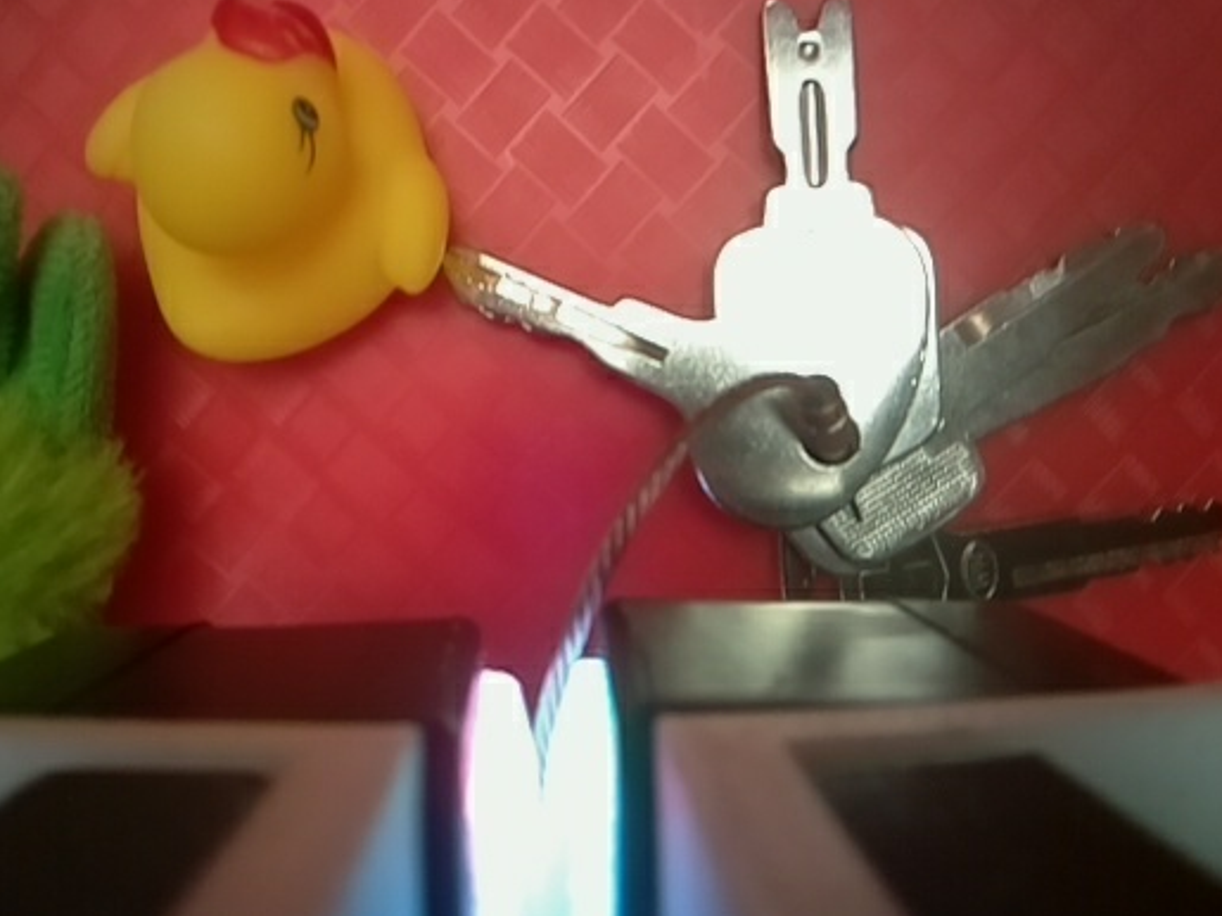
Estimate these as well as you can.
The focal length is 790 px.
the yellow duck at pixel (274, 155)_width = 1.2 inches
